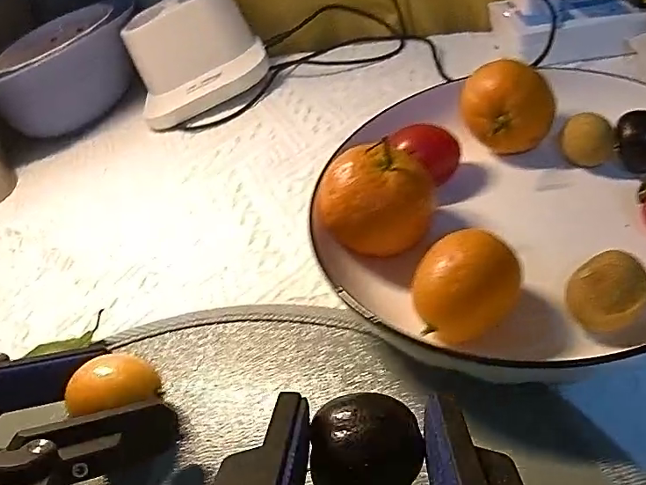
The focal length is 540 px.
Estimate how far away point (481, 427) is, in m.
0.156
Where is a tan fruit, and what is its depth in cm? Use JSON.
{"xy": [608, 290], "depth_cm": 15.4}
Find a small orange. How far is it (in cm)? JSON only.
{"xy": [467, 282], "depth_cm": 16.1}
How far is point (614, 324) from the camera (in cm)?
15.4
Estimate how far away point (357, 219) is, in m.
0.193
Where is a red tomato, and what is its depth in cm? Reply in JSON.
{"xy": [432, 143], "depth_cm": 22.7}
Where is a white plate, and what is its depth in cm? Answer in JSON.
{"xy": [555, 211], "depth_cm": 21.2}
